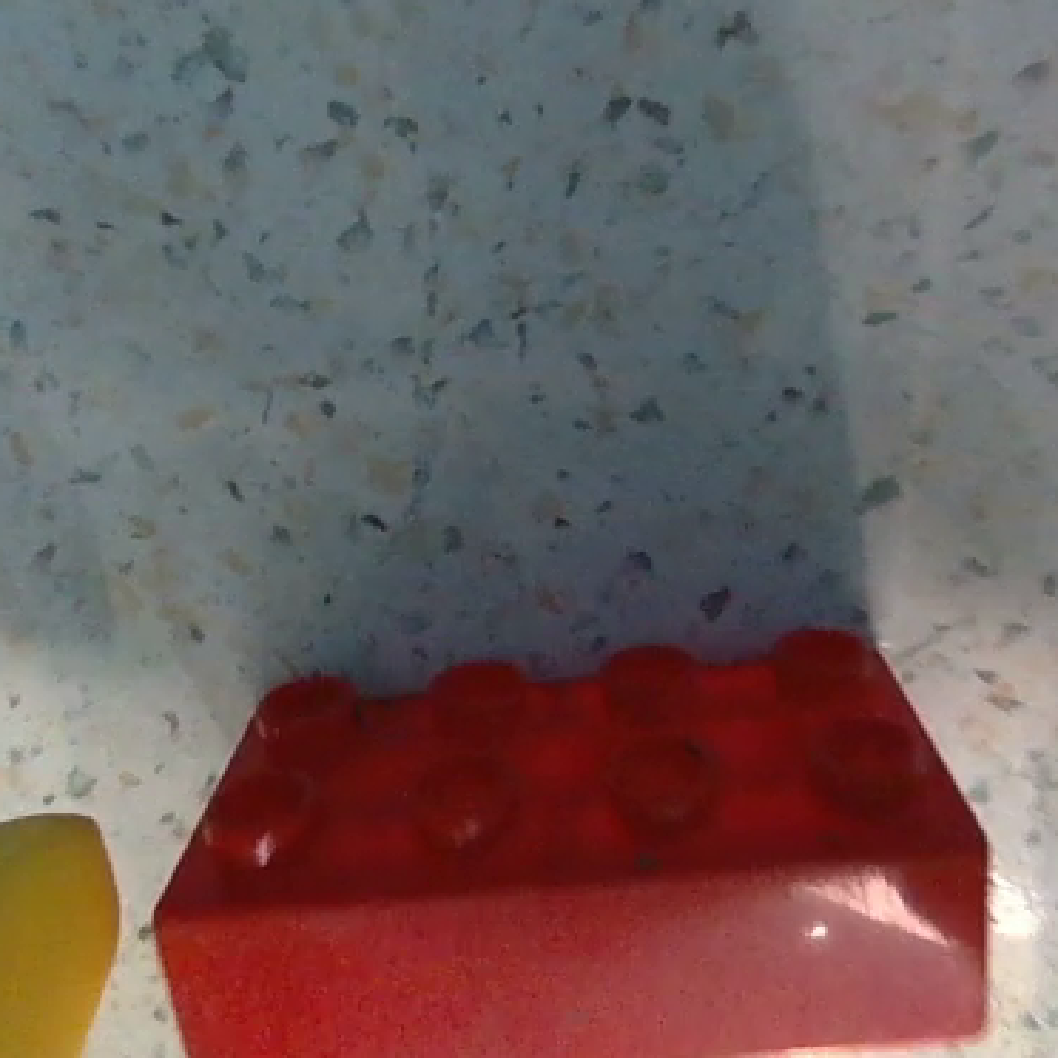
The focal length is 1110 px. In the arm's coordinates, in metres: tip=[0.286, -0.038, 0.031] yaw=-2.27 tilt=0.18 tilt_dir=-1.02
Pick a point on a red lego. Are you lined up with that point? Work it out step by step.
Red lego: pixel (575, 863)
Spot straight below the gripper: (603, 883)
Gap right in the picture ≈ -0.003 m
Gap up in the picture ≈ 0.008 m
Picture right, in the arm's axes = (cos(yaw), sin(yaw)) = (cos(-2.27), sin(-2.27)) = (-0.644, -0.765)
Picture up, in the arm's axes = (-sin(yaw), cos(yaw)) = (0.765, -0.644)
Move = gap right · picture right + gap up · picture up = -0.003 · (-0.644, -0.765) + 0.008 · (0.765, -0.644) = (0.008, -0.003) m
New position = tip + move = (0.286, -0.038) + (0.008, -0.003) = (0.294, -0.041) m
Distance to move = √(0.008² + (-0.003)²) = 0.009 m
Lined up (within 0.02 m)? 0.009 < 0.02, so yes
